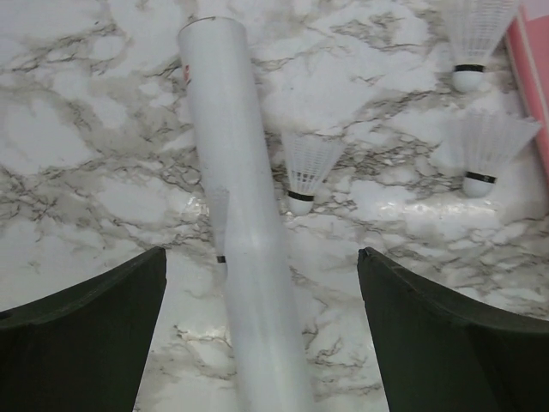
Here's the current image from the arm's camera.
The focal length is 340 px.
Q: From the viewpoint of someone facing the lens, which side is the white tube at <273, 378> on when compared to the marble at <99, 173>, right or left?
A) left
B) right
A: A
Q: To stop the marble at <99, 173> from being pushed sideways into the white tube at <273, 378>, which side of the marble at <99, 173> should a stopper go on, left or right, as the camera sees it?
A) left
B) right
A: B
